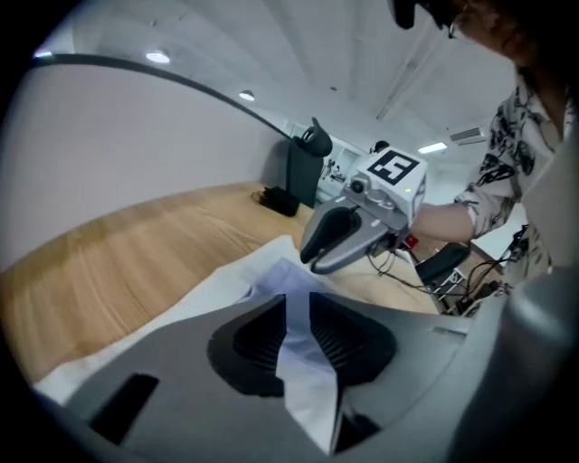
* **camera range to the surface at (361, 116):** 132 in.
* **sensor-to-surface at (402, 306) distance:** 10 in.
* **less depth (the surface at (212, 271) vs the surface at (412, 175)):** The surface at (412, 175).
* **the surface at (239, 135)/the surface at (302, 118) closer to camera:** The surface at (239, 135).
